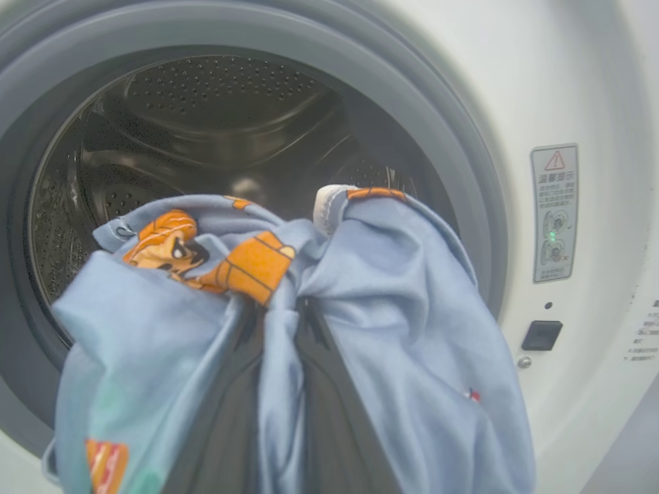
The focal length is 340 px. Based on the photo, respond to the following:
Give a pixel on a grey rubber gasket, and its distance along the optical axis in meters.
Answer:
(455, 172), 0.171 meters

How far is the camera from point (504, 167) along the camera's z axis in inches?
7.06

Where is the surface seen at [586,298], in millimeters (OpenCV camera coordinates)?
(155, 31, 223)

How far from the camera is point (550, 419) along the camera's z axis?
0.825 feet

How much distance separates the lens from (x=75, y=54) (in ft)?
0.39

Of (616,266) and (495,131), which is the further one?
(616,266)

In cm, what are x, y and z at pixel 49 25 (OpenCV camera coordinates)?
(-10.5, -8.4, 11.1)

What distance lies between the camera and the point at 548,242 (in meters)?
0.20

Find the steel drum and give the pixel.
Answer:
(208, 116)

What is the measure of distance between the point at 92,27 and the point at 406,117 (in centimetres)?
13.2

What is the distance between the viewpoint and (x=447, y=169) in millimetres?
170

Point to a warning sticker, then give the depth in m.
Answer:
[555,213], 0.195 m

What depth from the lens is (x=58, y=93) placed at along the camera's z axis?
0.419 ft

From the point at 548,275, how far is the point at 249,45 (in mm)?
203

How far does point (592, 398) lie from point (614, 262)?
9.9cm

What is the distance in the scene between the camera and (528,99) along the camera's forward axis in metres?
0.17

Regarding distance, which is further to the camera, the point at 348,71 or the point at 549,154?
the point at 549,154

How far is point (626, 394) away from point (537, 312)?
9.9 cm

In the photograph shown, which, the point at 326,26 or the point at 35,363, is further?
the point at 35,363

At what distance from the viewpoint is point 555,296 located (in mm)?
220
